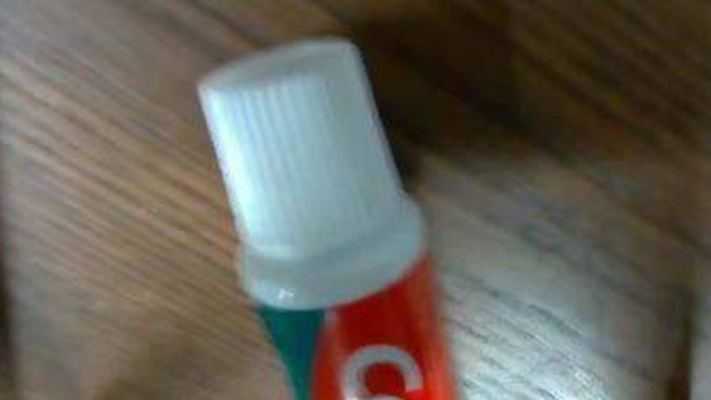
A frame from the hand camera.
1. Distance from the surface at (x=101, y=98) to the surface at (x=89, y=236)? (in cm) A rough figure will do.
It's about 2 centimeters.
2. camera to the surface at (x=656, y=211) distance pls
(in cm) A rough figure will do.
It's roughly 8 centimeters from the lens.
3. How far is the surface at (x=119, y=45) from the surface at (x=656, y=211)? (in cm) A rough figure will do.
~7 centimeters
